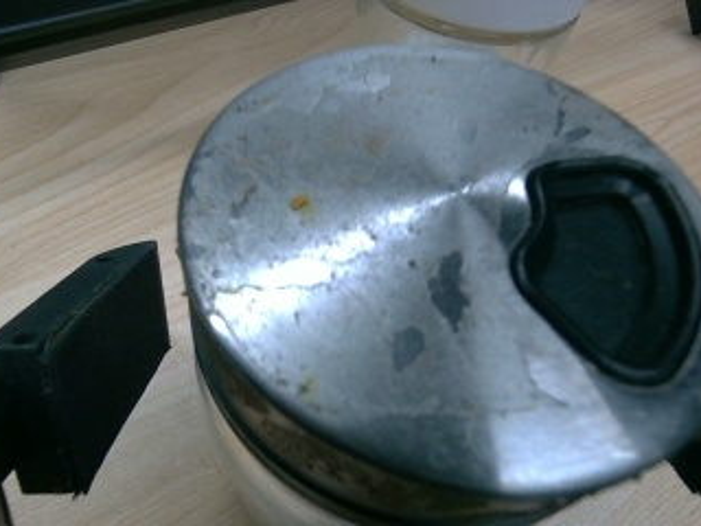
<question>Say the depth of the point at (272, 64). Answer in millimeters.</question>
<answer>208</answer>
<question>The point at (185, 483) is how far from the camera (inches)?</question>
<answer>4.4</answer>
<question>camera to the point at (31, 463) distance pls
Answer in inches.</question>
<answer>2.5</answer>
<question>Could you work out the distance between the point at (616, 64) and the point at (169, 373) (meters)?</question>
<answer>0.250</answer>
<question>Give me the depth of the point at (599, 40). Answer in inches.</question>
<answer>10.0</answer>
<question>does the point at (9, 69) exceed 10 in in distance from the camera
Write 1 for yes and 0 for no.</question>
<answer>0</answer>
